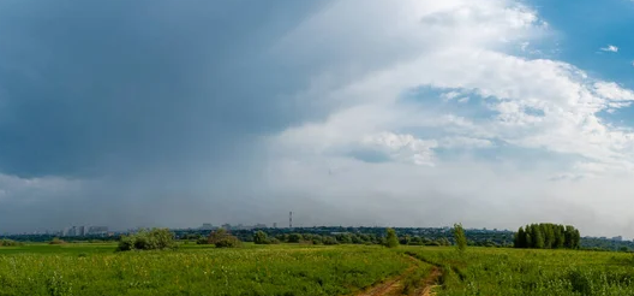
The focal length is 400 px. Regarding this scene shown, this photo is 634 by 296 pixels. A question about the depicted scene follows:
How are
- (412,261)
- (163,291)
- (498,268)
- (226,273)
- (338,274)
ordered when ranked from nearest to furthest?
(163,291)
(226,273)
(338,274)
(498,268)
(412,261)

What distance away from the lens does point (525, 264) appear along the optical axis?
131ft

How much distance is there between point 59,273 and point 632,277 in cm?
3323

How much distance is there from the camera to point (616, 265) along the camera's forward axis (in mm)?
43148

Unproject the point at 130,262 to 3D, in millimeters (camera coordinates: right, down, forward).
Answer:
(-12831, 7931, 27840)

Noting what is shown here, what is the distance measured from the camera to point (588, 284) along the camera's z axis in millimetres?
21169

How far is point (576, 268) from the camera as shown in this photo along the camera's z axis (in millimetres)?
27049

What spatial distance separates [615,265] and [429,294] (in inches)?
1267

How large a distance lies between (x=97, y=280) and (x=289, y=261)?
1499 cm

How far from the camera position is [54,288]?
17.2 metres

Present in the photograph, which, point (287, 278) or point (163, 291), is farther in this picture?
point (287, 278)

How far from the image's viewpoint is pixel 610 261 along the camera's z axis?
52863 millimetres

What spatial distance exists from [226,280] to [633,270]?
30.6 metres

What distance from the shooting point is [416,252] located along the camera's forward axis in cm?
6254

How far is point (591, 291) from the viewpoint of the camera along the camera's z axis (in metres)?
18.7

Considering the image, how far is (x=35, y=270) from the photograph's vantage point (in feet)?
72.1

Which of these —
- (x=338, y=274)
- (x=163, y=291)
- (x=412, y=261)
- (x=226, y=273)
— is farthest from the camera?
(x=412, y=261)

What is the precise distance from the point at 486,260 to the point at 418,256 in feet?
38.6

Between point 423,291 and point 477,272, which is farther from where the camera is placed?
point 477,272

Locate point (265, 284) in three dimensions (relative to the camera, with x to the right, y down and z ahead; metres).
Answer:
(-2.72, 7.32, 21.41)

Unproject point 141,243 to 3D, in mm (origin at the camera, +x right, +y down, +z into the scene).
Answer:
(-34868, 19064, 80322)

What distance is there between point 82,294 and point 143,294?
97.5 inches
